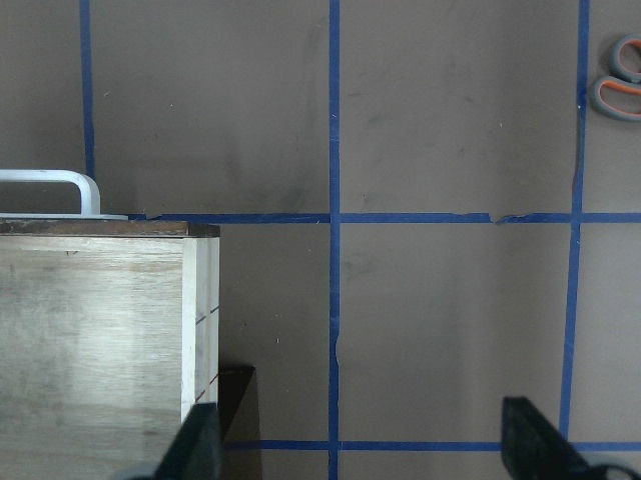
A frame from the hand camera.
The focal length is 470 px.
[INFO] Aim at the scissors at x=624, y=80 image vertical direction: Up.
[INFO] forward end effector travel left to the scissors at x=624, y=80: 29.9 cm.
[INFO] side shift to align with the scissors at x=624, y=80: 27.0 cm to the right.
